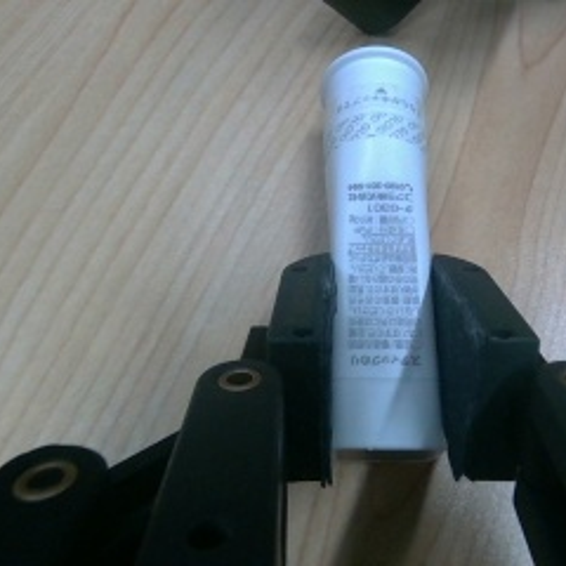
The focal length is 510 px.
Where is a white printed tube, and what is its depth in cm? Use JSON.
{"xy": [385, 397], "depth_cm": 8.9}
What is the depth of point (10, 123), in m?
0.147
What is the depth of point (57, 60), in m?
0.158
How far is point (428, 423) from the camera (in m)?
0.089
